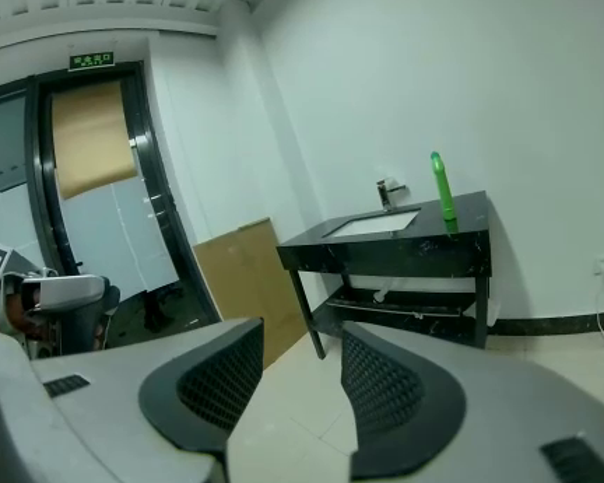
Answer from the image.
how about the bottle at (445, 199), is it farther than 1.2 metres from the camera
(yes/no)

No

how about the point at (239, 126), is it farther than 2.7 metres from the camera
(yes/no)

No

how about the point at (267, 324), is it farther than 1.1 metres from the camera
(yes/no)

Yes

